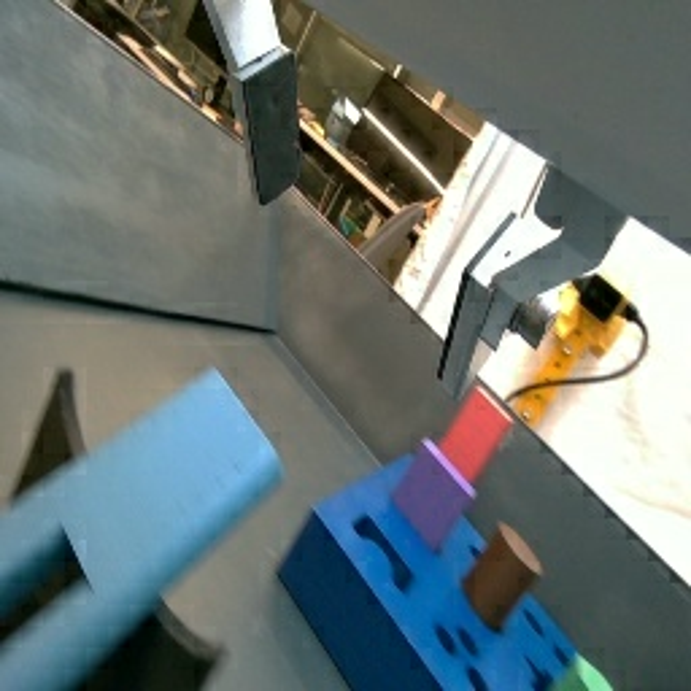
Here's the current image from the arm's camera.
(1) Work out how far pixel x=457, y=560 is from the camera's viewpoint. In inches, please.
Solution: 15.0 in
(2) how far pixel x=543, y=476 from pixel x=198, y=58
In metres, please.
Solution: 4.138 m
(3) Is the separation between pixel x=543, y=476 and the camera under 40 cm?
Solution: No
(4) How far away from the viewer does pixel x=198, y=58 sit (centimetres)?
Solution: 376.0 cm
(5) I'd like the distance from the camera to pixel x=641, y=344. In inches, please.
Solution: 21.2 in
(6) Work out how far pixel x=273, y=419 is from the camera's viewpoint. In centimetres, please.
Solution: 45.8 cm
